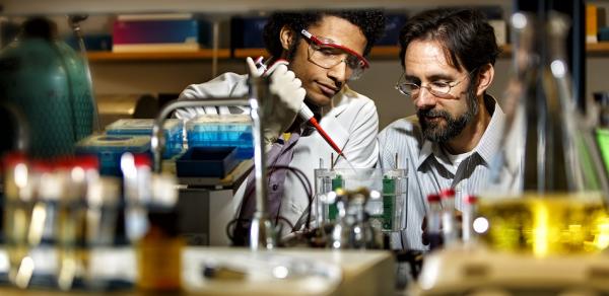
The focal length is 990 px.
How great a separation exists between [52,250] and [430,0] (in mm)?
963

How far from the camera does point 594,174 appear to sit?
1530mm

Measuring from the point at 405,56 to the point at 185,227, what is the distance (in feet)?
3.72

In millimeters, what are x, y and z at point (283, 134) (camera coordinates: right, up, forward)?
(-56, 37, 2672)

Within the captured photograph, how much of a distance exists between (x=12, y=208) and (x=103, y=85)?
8.87 ft

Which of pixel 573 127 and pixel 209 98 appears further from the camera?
pixel 209 98

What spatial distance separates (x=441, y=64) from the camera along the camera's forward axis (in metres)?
2.94

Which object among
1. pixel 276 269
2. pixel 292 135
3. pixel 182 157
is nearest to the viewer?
pixel 276 269

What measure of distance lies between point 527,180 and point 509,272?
17.6 inches

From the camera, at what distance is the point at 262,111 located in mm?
1881

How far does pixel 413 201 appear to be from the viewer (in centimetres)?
295

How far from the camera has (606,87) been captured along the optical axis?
3801 millimetres

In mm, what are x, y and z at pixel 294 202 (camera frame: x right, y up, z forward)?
(-25, -143, 2611)

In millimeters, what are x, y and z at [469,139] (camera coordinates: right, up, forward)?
(511, 27, 3068)

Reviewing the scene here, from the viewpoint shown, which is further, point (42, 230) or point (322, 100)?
point (322, 100)

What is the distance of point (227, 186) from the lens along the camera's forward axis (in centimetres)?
217

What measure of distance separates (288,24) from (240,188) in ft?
2.18

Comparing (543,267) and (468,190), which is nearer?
(543,267)

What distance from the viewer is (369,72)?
3018 millimetres

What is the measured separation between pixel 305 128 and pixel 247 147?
0.46 meters

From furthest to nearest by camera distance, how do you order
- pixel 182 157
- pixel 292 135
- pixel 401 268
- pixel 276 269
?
pixel 292 135, pixel 182 157, pixel 401 268, pixel 276 269

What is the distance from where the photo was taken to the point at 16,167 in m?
1.35

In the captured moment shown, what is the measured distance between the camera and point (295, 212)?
2602 mm
